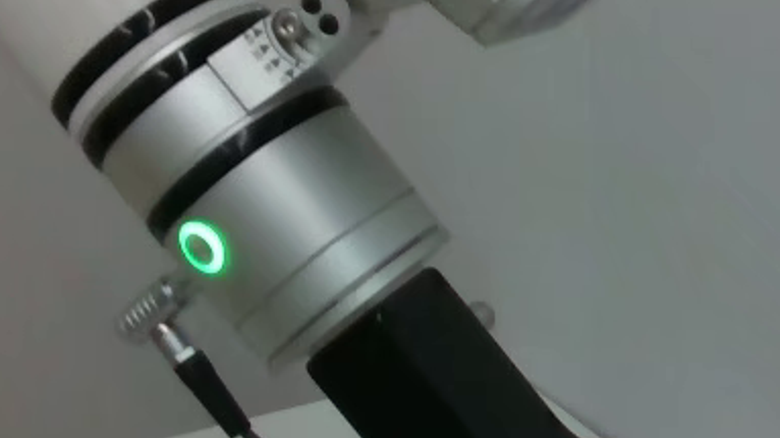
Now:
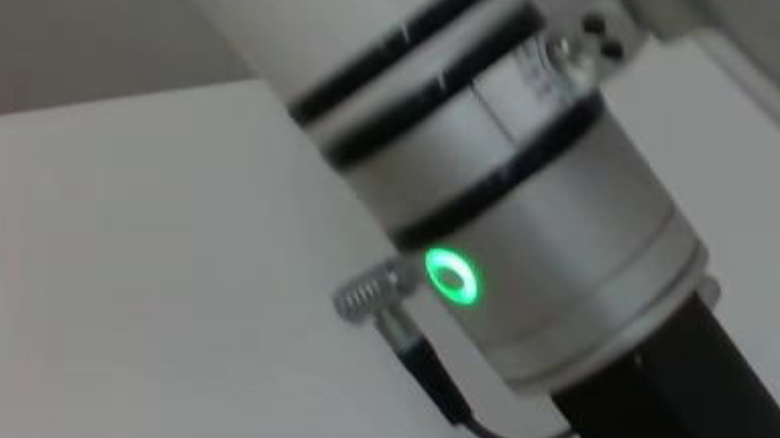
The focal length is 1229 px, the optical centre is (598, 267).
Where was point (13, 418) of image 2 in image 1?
out of view
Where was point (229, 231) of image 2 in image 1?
out of view
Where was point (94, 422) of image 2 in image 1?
out of view
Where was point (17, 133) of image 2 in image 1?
out of view
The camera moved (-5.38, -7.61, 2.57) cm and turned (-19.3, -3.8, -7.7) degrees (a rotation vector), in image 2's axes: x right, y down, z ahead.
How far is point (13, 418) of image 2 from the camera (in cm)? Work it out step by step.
Match in image 1: out of view, so can't triangulate
Estimated depth ≈ 52.3 cm
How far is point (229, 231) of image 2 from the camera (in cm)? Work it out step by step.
Match in image 1: out of view, so can't triangulate
Estimated depth ≈ 63.3 cm
